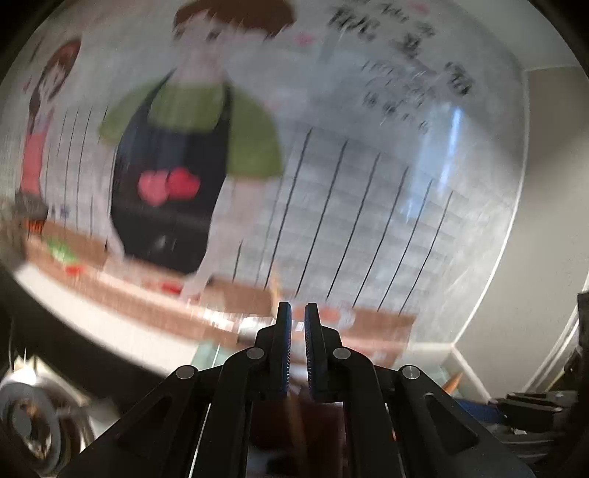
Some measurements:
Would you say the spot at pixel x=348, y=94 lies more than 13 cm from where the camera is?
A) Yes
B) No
A
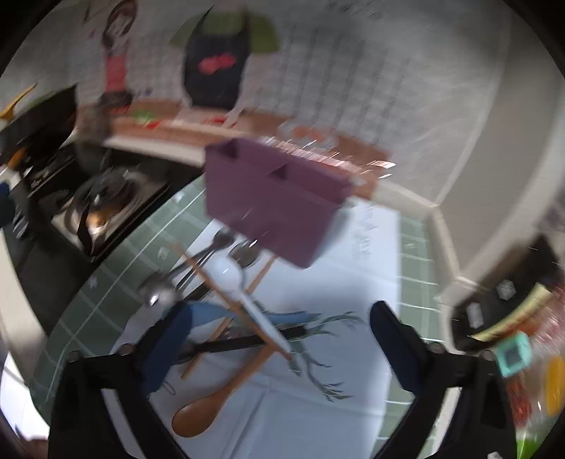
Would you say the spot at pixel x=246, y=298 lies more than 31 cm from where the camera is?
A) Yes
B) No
B
